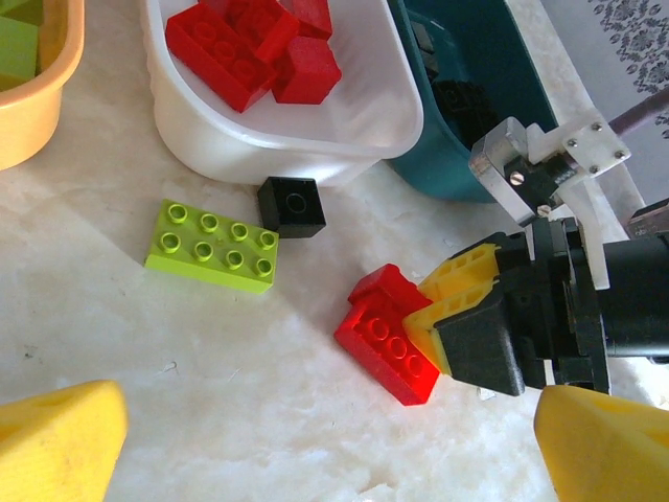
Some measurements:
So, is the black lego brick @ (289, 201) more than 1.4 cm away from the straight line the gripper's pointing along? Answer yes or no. Yes.
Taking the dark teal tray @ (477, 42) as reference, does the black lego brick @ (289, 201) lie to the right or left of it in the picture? Left.
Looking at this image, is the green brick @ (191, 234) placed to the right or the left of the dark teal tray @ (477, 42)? Left.
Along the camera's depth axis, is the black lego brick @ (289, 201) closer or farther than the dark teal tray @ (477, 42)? Closer.
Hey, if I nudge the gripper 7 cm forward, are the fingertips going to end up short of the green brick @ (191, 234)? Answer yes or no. Yes.
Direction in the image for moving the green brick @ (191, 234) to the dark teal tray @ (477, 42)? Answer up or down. Up.
